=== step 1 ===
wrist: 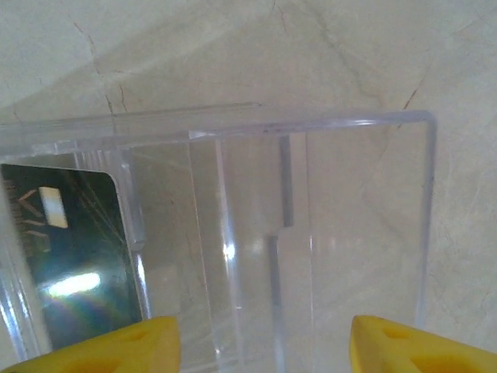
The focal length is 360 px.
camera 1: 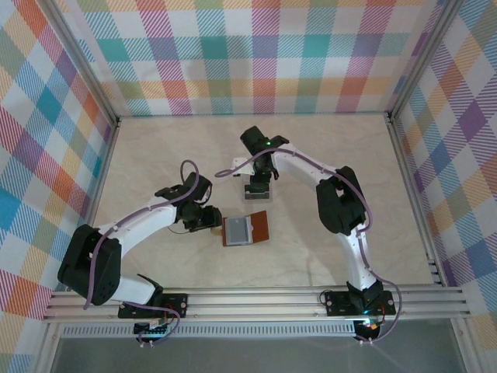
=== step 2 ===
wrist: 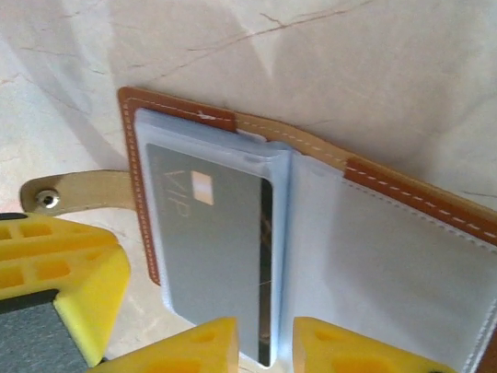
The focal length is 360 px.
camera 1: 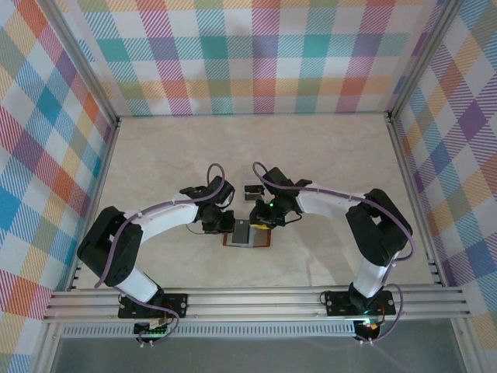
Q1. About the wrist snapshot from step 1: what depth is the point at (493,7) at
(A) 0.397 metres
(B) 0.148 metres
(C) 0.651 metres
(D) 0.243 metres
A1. B

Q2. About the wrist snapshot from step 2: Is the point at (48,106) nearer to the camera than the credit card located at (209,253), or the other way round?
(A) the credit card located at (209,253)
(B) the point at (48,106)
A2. A

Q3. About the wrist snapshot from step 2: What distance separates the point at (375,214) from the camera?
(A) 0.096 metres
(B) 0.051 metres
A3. A

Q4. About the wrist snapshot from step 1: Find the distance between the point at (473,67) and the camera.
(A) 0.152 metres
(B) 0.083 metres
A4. A

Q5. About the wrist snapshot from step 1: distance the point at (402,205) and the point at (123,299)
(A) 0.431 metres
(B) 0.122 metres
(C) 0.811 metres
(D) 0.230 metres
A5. B

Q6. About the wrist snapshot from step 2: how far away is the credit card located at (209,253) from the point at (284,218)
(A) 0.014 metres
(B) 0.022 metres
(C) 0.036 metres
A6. C

